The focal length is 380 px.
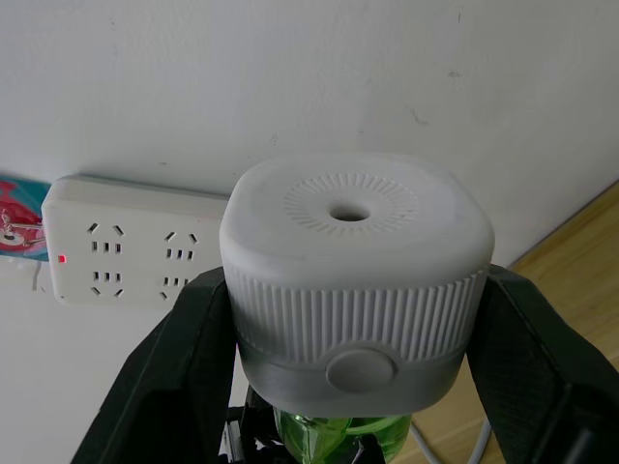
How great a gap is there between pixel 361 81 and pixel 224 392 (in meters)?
0.180

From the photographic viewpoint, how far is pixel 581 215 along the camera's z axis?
305mm

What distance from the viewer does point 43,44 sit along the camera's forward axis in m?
0.172

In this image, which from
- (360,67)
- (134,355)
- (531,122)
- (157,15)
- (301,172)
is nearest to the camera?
(134,355)

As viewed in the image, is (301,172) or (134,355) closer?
(134,355)

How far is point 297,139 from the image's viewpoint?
229mm

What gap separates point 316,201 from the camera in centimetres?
8.6

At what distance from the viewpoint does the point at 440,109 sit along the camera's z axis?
0.228 metres

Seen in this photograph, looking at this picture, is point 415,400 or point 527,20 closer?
point 415,400

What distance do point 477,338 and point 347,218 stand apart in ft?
0.130

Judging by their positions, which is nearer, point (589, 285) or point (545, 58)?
point (545, 58)

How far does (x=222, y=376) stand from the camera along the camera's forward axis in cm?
7.9

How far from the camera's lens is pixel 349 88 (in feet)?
0.690

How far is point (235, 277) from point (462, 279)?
0.043 meters

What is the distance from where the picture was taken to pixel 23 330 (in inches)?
12.43

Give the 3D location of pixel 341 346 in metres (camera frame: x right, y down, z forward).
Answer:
(0.006, 0.021, 0.072)

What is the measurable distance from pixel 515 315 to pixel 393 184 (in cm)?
4.0

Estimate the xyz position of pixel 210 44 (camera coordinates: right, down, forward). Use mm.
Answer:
(-48, -92, 182)

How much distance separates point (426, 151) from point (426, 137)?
0.034 feet

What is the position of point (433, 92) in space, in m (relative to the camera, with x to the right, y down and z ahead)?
(0.073, -0.083, 0.219)

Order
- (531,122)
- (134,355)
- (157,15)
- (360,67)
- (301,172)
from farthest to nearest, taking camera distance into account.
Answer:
(531,122)
(360,67)
(157,15)
(301,172)
(134,355)

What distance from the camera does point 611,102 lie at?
0.248 meters
